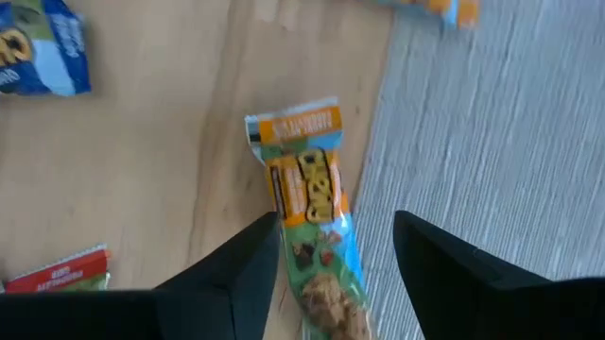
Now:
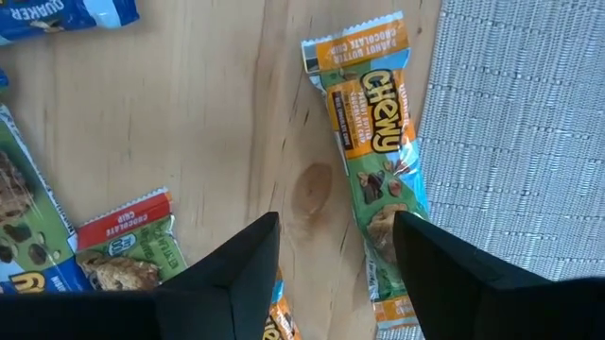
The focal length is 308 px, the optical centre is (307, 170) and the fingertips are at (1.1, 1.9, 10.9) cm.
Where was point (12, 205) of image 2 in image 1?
out of view
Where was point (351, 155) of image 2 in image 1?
[285, 224]
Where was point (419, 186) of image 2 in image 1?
[351, 257]
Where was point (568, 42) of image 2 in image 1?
[491, 127]
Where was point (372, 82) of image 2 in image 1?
[307, 159]
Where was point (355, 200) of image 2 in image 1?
[289, 267]
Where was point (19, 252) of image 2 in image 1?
out of view
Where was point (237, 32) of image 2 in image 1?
[188, 103]
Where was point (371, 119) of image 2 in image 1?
[305, 192]
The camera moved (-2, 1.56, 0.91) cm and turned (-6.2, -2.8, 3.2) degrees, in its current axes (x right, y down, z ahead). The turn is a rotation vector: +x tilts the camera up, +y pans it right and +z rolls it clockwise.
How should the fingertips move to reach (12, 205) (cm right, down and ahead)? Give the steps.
Match in image 1: out of view, so can't triangulate
Estimated depth: about 11.8 cm
Right of the camera: about -11.5 cm
Down from the camera: about 1.4 cm
From the fingertips = (right, down, depth) - fingertips = (-11.5, 1.4, 11.8) - (1.1, 1.9, 10.9) = (-12.6, -0.5, 0.9) cm
Between the fingers? no
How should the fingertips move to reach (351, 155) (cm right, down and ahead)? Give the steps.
Match in image 1: (285, 224)
Lens distortion: small
With the camera's turn undone = (285, 224) rotated by (6.2, 2.8, -3.2) degrees = (302, 191)
Parallax in x = 302 - 351 = -49 px
Pixels from centre = 302 - 307 = -5 px
Depth = (focal length * move right - pixels from centre * move ahead) / parallax = (308 * (-2) - (-5) * 0.91) / (-49) = (-616 - (-4.55)) / (-49) = -611.45 / (-49) = 12.5 cm
Right of the camera = (x - centre x) * depth / focal length = (351 - 307) * 12.5 / 308 = 1.8 cm
Down from the camera = (y - centre y) * depth / focal length = (155 - 170) * 12.5 / 308 = -0.6 cm
From the fingertips = (right, down, depth) - fingertips = (1.8, -0.6, 12.5) - (1.1, 1.9, 10.9) = (0.7, -2.5, 1.6) cm
Between the fingers? no
